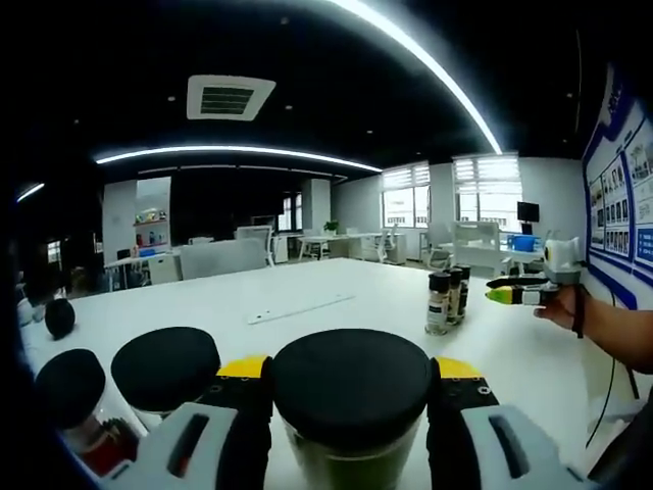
camera range to the long white table at [337, 296]: 23.5 inches
the spot at [180, 317] depth from viewpoint: 15.7 inches
closest to lens, the spot at [427, 169] or the ceiling vent at [225, 99]: The ceiling vent at [225, 99]
